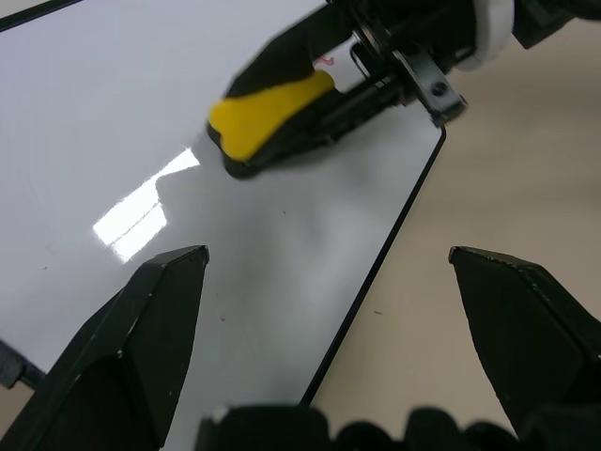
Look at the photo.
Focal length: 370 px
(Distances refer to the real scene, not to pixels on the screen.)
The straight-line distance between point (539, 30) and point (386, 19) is 68 millimeters.
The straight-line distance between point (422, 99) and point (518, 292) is 92 millimeters.
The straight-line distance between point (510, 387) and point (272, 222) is 120 millimeters.
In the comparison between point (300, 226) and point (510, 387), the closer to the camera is point (510, 387).
